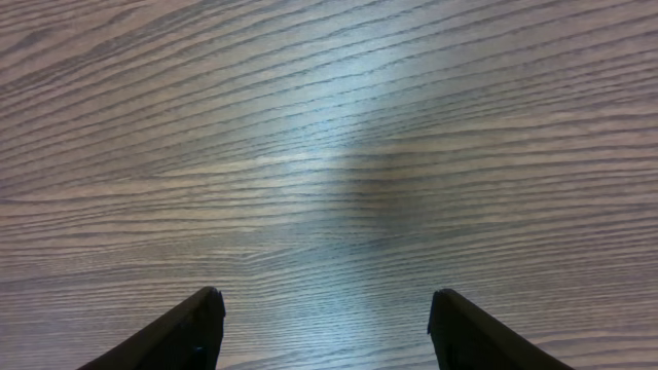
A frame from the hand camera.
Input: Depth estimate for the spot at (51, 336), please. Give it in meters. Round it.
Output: around 0.30 meters
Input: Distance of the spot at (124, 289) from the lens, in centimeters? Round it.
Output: around 28 centimeters
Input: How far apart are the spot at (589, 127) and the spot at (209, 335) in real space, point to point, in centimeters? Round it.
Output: around 25 centimeters
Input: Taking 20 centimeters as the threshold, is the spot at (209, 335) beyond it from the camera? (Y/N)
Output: N
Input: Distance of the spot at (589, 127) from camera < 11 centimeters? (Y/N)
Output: N
